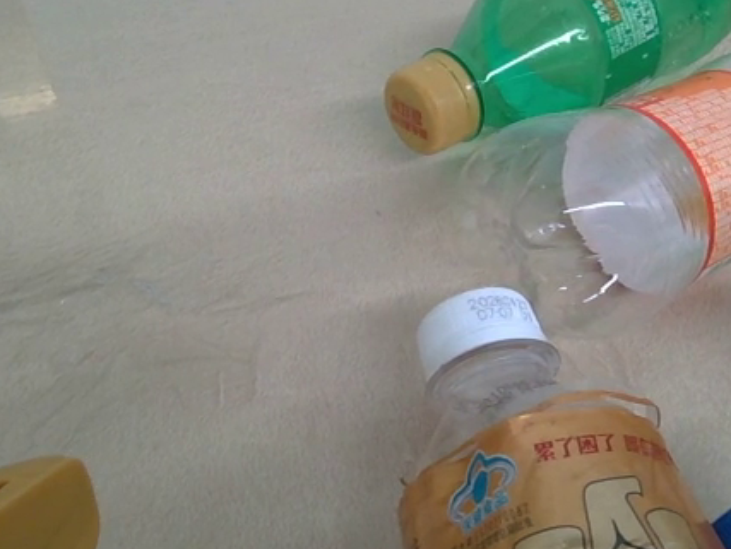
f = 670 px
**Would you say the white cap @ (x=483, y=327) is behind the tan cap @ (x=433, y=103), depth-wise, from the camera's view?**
no

